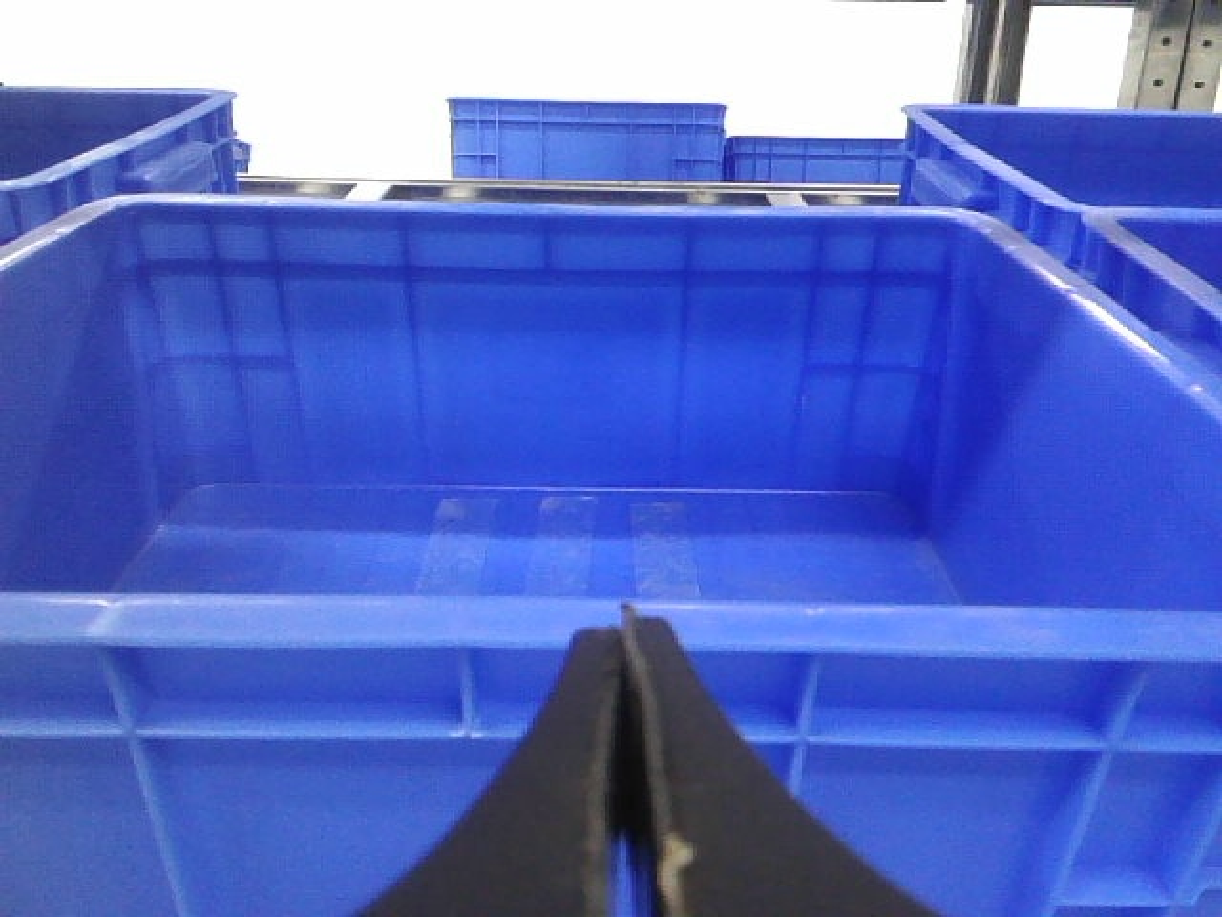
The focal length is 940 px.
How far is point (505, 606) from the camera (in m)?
0.19
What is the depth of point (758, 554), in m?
0.47
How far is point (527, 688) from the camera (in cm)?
19.3
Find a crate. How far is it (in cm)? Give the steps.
Location: (503, 138)
Edges: (453, 138), (722, 141)
Span in the image = sqrt((722 - 453)**2 + (141 - 138)**2) = 269 px
Actual span ~ 42.3 cm
Depth = focal length * actual span / span in the image = 940 * 42.3 / 269 = 147.8 cm
